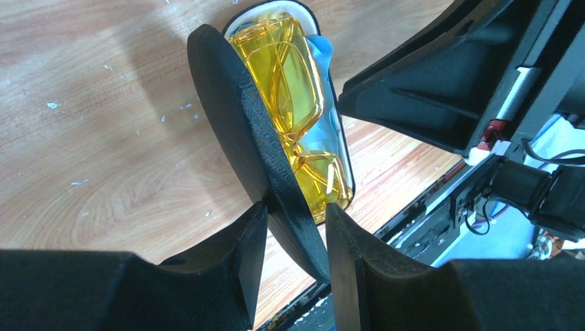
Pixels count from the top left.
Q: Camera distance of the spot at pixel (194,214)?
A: 0.196 metres
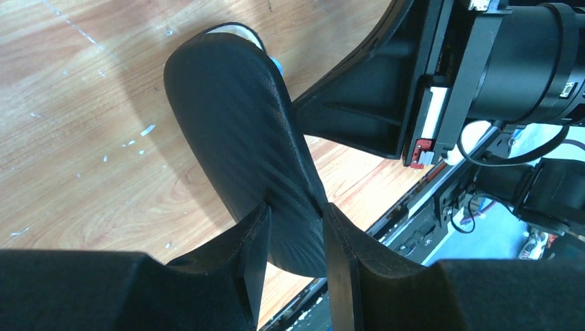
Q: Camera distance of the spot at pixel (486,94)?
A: 0.142 metres
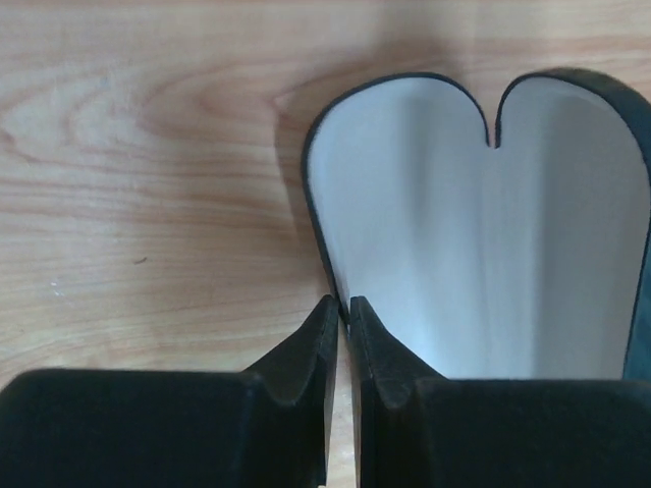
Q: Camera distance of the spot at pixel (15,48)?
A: 0.111 metres
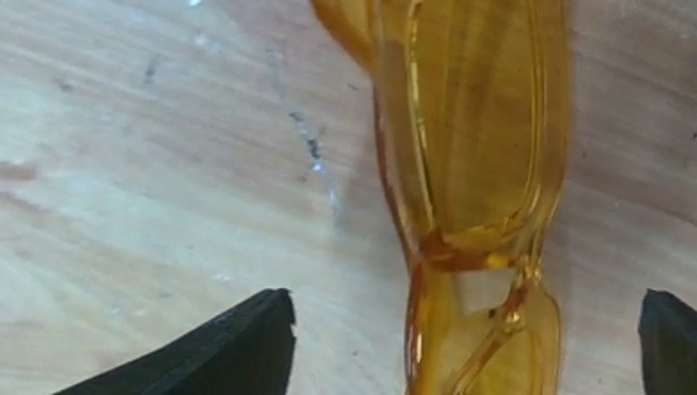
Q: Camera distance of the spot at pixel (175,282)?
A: 0.185 metres
